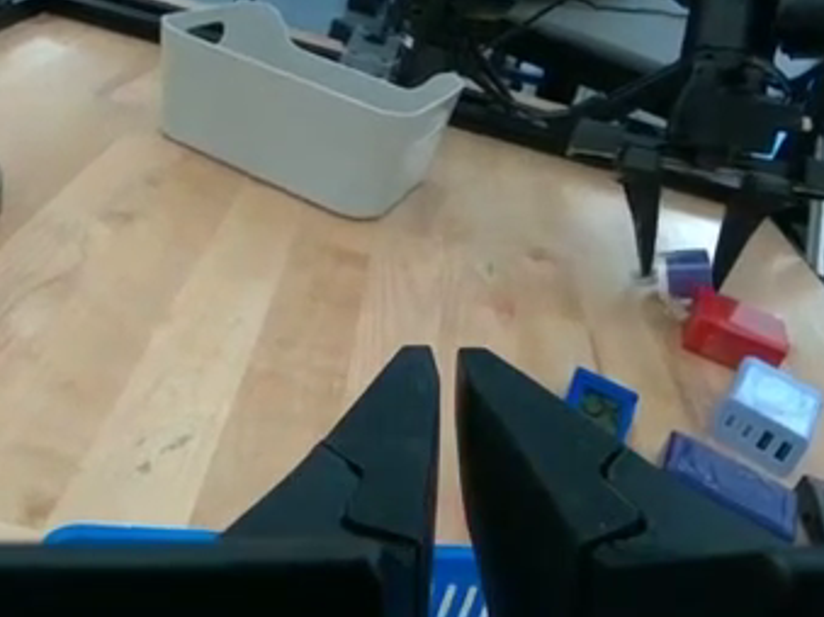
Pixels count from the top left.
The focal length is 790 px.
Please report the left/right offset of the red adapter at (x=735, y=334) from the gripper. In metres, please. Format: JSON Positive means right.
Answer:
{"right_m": 0.215}
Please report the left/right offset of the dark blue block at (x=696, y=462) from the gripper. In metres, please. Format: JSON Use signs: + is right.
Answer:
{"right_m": 0.143}
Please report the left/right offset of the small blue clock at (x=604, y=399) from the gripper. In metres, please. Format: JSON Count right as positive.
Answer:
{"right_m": 0.108}
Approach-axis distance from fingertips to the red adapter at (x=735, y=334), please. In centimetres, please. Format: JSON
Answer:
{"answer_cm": 34.1}
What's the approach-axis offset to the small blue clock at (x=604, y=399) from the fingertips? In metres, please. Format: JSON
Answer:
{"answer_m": 0.253}
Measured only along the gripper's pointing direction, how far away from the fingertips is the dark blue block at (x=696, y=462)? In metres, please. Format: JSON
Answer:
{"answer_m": 0.216}
